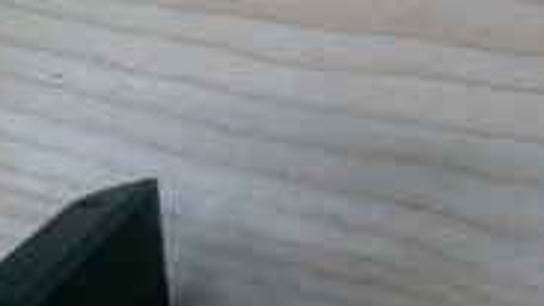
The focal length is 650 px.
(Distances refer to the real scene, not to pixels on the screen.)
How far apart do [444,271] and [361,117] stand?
33 millimetres

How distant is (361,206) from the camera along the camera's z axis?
0.109 m

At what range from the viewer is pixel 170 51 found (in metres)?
0.131

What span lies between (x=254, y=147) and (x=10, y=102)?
0.048 metres

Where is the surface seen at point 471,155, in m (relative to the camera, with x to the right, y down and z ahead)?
(0.035, 0.000, 0.111)

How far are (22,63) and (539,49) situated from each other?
0.100 meters

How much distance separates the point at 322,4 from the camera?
13.3cm

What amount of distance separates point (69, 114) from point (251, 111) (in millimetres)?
34

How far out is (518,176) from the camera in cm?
10.8

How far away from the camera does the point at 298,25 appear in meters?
0.131

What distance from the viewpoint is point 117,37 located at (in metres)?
0.135

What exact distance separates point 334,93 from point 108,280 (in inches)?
2.36

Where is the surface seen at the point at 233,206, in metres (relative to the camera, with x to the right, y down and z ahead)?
(-0.006, 0.009, 0.112)

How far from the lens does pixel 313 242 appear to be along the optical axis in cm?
10.7

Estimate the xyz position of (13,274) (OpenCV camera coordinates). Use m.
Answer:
(-0.026, 0.012, 0.068)

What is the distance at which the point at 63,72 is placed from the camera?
0.432 ft

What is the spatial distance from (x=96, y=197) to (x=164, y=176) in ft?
0.098

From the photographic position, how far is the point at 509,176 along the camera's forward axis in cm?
10.8
